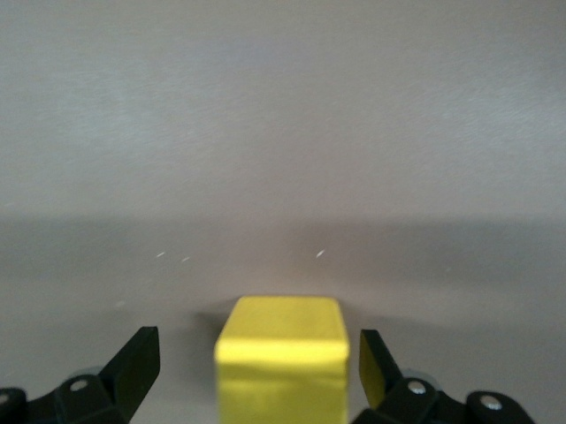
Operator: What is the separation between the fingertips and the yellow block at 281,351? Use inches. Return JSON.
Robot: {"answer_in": 1.6}
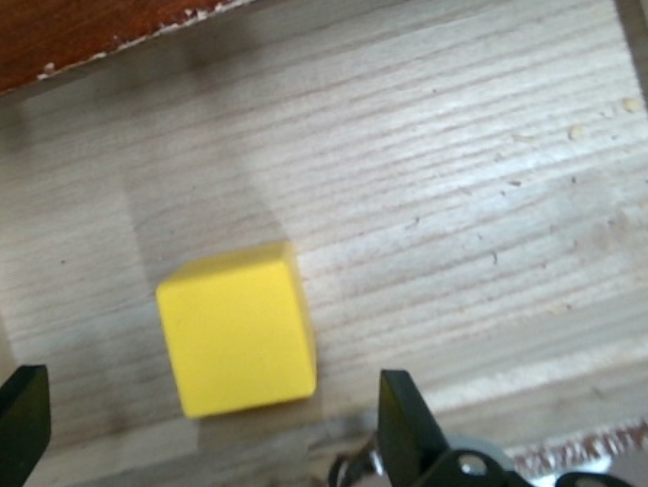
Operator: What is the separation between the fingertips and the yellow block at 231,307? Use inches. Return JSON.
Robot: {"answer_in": 1.4}
